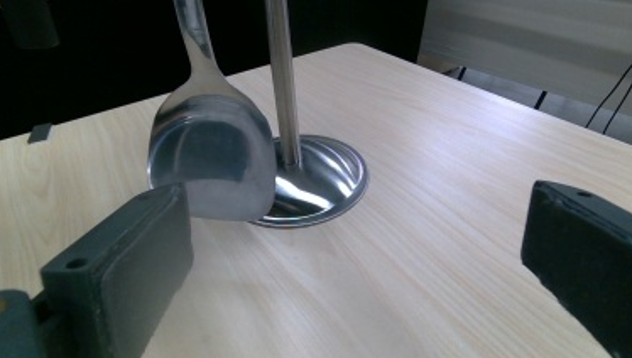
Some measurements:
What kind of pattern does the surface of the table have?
Light wood grain
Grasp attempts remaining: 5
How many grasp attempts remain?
There are 5 grasp attempts remaining.
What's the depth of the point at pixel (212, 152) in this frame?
21.9 cm
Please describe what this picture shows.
A metal spatula hangs beside a metal pole with a round, shiny base on a light wooden table, with dark gripper fingers visible at either side.
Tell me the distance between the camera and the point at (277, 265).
28.0 cm
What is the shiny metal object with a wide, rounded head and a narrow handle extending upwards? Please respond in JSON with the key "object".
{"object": "spatula"}
